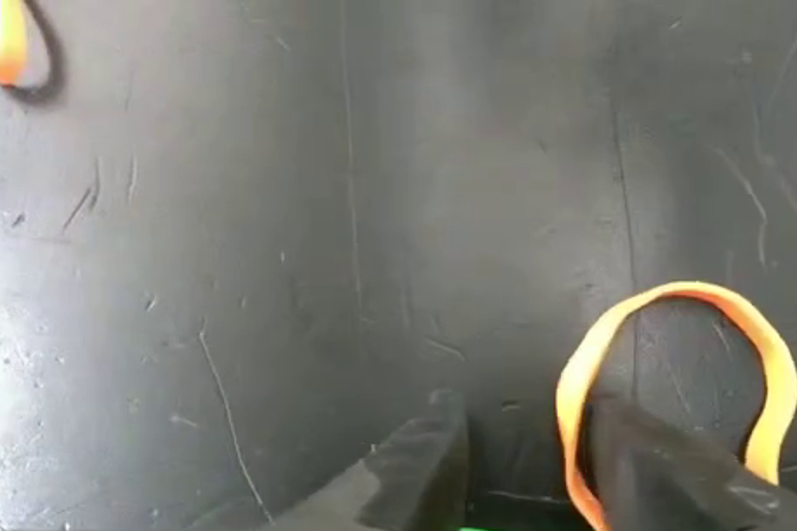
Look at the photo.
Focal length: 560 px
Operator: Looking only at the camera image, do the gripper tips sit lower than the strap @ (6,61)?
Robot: Yes
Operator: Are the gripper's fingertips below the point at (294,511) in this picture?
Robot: No
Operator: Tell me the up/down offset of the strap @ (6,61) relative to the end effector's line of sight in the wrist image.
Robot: Up: 6.8 centimetres
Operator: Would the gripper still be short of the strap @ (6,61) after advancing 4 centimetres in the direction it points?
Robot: Yes
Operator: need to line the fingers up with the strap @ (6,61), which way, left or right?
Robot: Left
